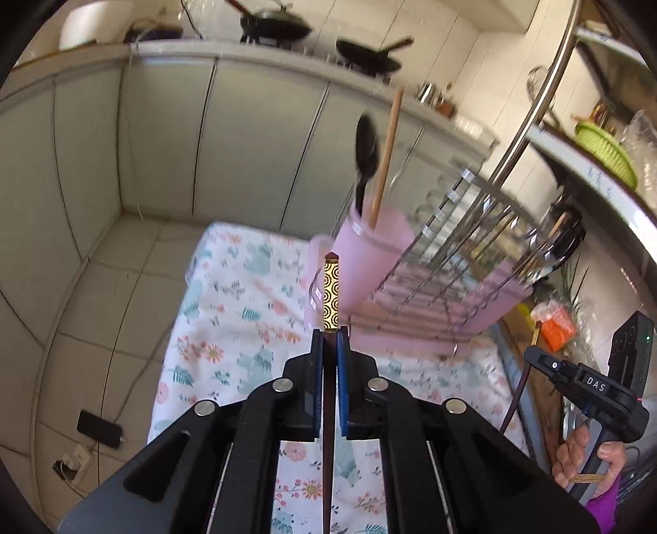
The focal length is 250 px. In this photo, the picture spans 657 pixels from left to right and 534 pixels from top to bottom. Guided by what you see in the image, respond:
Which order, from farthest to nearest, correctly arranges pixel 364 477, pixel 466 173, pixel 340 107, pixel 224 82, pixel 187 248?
pixel 187 248 → pixel 340 107 → pixel 224 82 → pixel 364 477 → pixel 466 173

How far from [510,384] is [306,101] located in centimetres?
96.1

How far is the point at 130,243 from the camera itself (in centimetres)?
80.6

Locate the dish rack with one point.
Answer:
(452,263)

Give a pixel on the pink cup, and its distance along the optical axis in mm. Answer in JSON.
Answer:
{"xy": [372, 263], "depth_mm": 218}

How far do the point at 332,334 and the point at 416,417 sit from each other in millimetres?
61

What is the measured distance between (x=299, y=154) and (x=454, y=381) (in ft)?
2.770

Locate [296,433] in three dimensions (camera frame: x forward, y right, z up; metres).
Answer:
(0.065, -0.010, -0.051)

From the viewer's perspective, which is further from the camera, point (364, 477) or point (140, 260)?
point (140, 260)

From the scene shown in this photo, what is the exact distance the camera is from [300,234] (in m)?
1.131

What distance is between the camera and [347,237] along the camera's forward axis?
21.1cm

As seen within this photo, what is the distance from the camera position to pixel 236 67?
58.2 cm

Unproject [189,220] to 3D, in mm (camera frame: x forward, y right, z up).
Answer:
(979, -611, 207)

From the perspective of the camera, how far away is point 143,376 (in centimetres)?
52.8

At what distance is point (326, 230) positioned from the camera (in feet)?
3.726

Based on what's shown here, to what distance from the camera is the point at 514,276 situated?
256mm

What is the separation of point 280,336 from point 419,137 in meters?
0.912

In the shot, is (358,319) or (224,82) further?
(224,82)

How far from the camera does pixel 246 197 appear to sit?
37.54 inches
